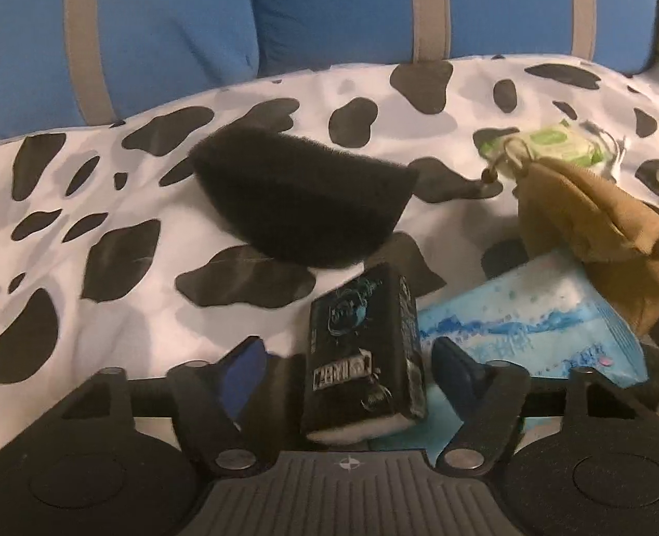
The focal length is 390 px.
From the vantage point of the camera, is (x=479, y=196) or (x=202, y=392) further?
(x=479, y=196)

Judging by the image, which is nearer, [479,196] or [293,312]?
[293,312]

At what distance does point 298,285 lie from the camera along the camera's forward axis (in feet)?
0.722

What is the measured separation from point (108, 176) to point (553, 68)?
50.3 cm

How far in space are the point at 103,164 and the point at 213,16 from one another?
195mm

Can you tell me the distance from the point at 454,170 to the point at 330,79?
0.581 feet

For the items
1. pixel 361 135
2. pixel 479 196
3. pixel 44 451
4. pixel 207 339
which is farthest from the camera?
pixel 361 135

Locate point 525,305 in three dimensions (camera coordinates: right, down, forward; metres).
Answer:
(0.084, 0.017, 0.152)

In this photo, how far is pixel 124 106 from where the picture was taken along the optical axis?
370 mm

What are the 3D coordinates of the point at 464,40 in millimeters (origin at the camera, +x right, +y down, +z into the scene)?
(152, -259, 366)

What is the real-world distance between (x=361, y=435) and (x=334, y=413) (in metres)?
0.014

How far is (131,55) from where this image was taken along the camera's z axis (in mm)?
329

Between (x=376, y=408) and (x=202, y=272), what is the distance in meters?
0.143

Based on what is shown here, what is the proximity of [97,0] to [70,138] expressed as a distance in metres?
0.163

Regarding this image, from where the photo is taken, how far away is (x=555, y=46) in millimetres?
366

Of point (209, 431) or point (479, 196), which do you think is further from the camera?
point (479, 196)

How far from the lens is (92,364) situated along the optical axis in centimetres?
18.4

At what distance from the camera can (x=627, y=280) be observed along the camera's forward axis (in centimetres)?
13.6

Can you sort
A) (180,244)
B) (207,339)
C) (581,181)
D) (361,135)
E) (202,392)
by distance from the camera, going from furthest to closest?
(361,135) → (180,244) → (207,339) → (581,181) → (202,392)

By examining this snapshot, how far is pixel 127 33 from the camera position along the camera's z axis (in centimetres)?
31.3

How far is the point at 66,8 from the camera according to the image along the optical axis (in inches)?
10.79

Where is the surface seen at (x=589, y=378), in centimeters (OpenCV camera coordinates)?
(6.3, 2.8, 7.6)

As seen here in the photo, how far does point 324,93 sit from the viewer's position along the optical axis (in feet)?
1.166
